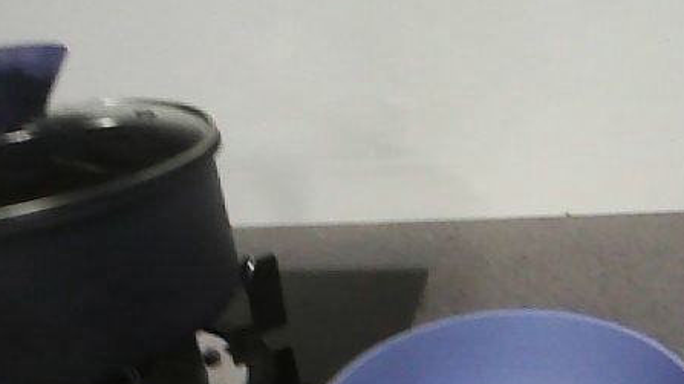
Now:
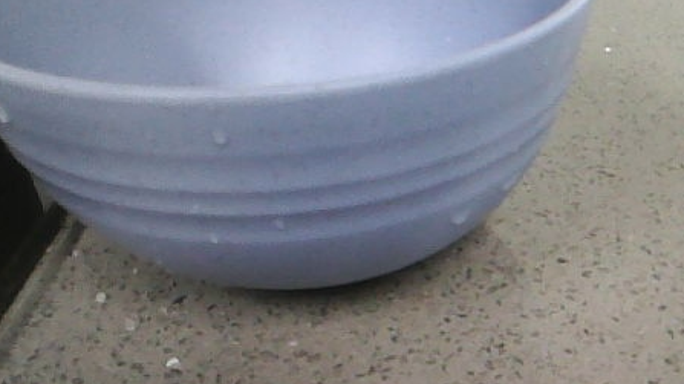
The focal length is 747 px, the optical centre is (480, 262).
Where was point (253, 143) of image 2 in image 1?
out of view
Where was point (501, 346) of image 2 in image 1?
out of view
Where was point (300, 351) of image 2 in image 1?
out of view
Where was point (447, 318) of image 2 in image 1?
out of view
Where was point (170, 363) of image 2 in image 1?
out of view
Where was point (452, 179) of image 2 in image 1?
out of view
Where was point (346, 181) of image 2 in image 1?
out of view
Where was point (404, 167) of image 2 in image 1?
out of view
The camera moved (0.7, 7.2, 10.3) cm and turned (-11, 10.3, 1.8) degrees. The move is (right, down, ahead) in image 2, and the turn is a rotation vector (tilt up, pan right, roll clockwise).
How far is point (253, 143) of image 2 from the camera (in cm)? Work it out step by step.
In image 1: out of view, so can't triangulate
Estimated depth ≈ 12.5 cm
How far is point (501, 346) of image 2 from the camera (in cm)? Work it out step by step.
In image 1: out of view, so can't triangulate
Estimated depth ≈ 18.4 cm
